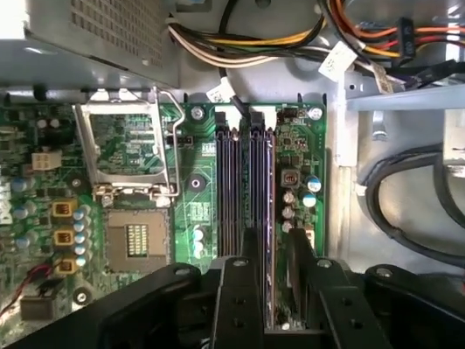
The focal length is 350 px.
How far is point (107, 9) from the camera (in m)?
0.107
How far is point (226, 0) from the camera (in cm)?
21.3
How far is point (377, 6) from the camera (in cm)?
16.8
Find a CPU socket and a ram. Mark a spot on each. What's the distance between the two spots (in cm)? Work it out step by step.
CPU socket: pixel (132, 237), depth: about 21.6 cm
Ram: pixel (271, 193), depth: about 20.0 cm
Difference across the image: about 9.1 cm
Depth difference = 21.6 - 20.0 = 1.6 cm
Distance = sqrt(difference across the image^2 + depth difference^2) = sqrt(9.1^2 + 1.6^2) = 9.2 cm
